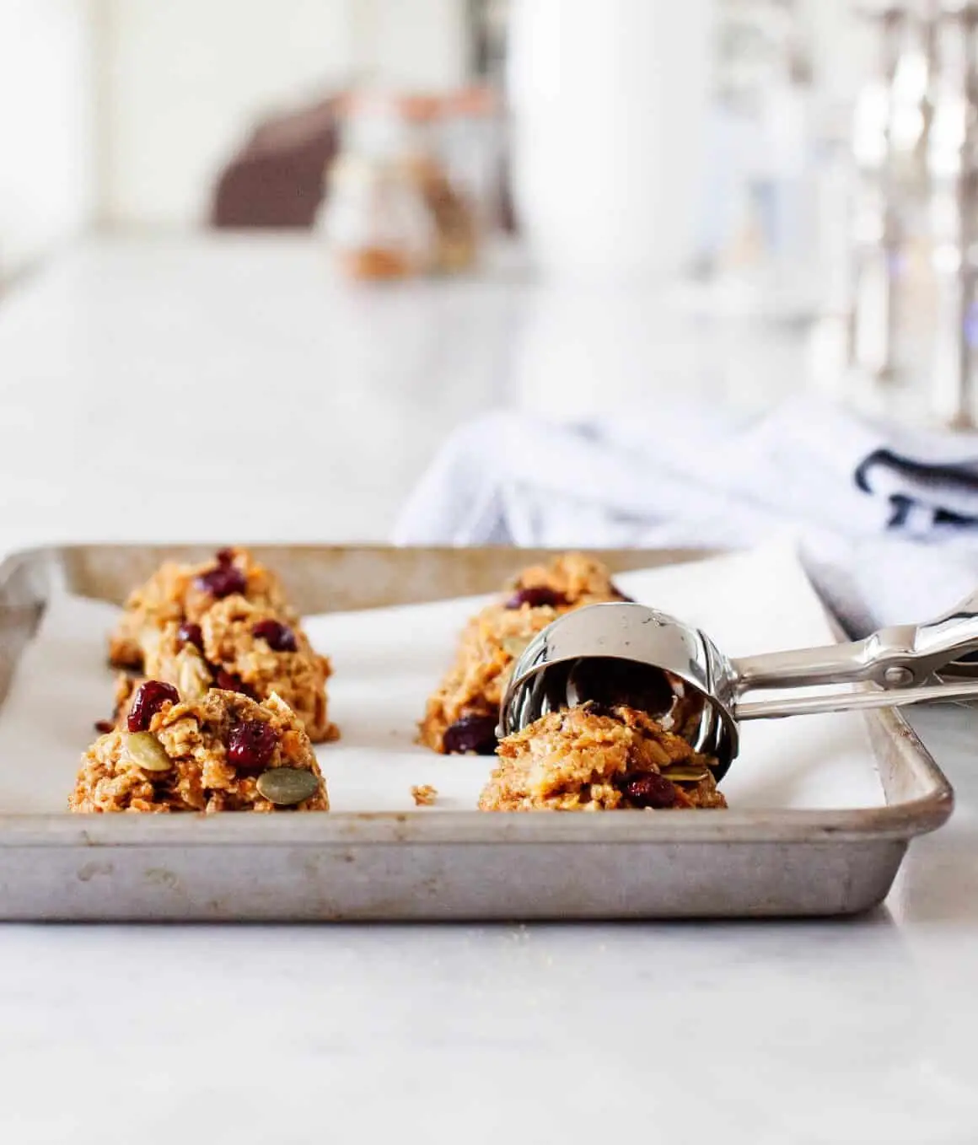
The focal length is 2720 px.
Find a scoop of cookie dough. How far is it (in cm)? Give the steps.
Pixel: (201, 760)
Edges: (83, 764), (314, 755)
Size in the image = sqrt((314 - 83)^2 + (764 - 755)^2) = 231 px
Actual size: about 5.4 cm
Depth = focal length * actual size / size in the image = 2720 * 5.4 / 231 = 63.6 cm
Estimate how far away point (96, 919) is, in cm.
60.9
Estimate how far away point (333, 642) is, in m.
0.822
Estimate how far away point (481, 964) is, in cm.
59.5
